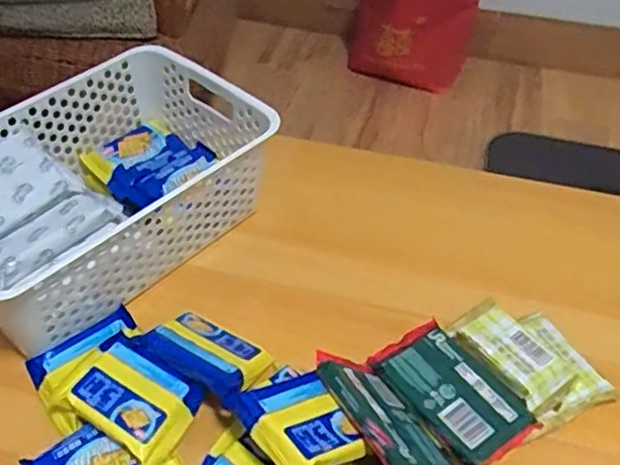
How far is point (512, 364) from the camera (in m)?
0.507
